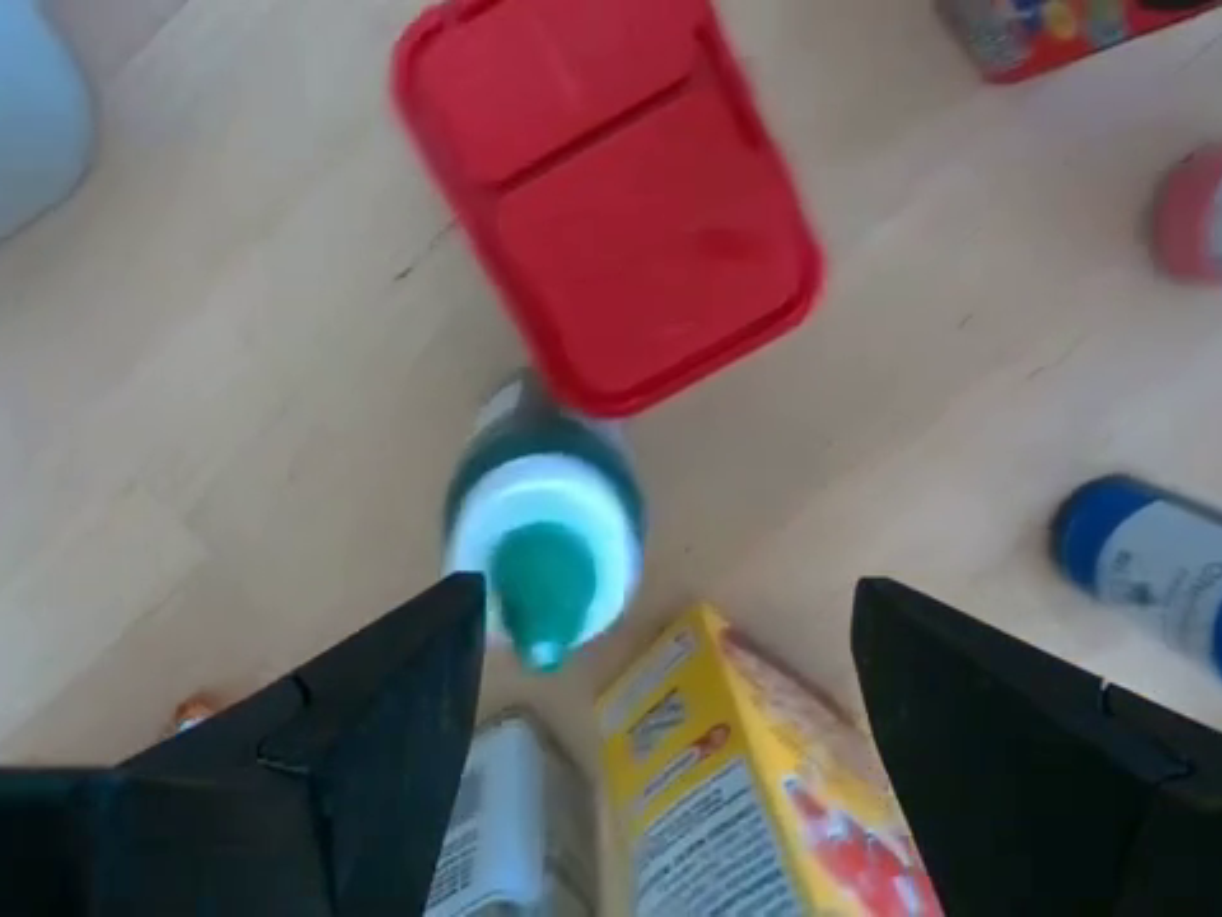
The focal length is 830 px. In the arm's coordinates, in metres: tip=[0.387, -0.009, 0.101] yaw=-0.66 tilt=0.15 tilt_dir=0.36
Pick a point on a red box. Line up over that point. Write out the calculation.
Red box: at (574, 100)
Going straight down, the gripper lands at: (654, 582)
Error right in the picture ≈ -0.011 m
Error up in the picture ≈ 0.068 m
Picture right, in the arm's axes = (cos(yaw), sin(yaw)) = (cos(-0.66), sin(-0.66)) = (0.790, -0.613)
Picture up, in the arm's axes = (-sin(yaw), cos(yaw)) = (0.613, 0.790)
Move = error right × picture right + error up × picture up = -0.011 × (0.790, -0.613) + 0.068 × (0.613, 0.790) = (0.033, 0.060) m
Target = tip + move = (0.387, -0.009) + (0.033, 0.060) = (0.420, 0.051) m
Length of the move = √(0.033² + 0.060²) = 0.068 m
Lined up before moving (within 0.02 m)? 0.068 ≥ 0.02, so no
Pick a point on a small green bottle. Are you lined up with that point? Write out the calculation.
Small green bottle: at (546, 505)
Going straight down, the gripper lands at: (654, 582)
Error right in the picture ≈ -0.016 m
Error up in the picture ≈ 0.012 m
Picture right, in the arm's axes = (cos(yaw), sin(yaw)) = (cos(-0.66), sin(-0.66)) = (0.790, -0.613)
Picture up, in the arm's axes = (-sin(yaw), cos(yaw)) = (0.613, 0.790)
Move = error right × picture right + error up × picture up = -0.016 × (0.790, -0.613) + 0.012 × (0.613, 0.790) = (-0.005, 0.019) m
Target = tip + move = (0.387, -0.009) + (-0.005, 0.019) = (0.382, 0.010) m
Length of the move = √((-0.005)² + 0.019²) = 0.01965 m
Lined up (within 0.02 m)? 0.01965 < 0.02, so yes
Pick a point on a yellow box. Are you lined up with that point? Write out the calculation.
Yellow box: at (749, 793)
Going straight down, the gripper lands at: (654, 582)
Error right in the picture ≈ 0.021 m
Error up in the picture ≈ -0.050 m
Picture right, in the arm's axes = (cos(yaw), sin(yaw)) = (cos(-0.66), sin(-0.66)) = (0.790, -0.613)
Picture up, in the arm's axes = (-sin(yaw), cos(yaw)) = (0.613, 0.790)
Move = error right × picture right + error up × picture up = 0.021 × (0.790, -0.613) + (-0.050) × (0.613, 0.790) = (-0.014, -0.052) m
Target = tip + move = (0.387, -0.009) + (-0.014, -0.052) = (0.373, -0.061) m
Length of the move = √((-0.014)² + (-0.052)²) = 0.054 m
Lined up (within 0.02 m)? 0.054 ≥ 0.02, so no
